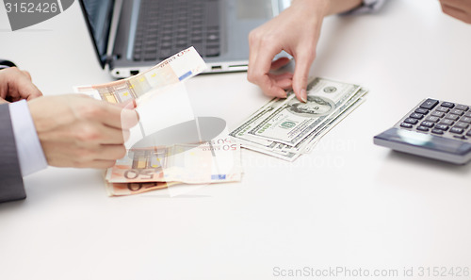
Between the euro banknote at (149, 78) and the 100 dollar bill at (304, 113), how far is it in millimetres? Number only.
182

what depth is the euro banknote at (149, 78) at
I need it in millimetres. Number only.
828

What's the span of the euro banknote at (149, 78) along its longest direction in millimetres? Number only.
147

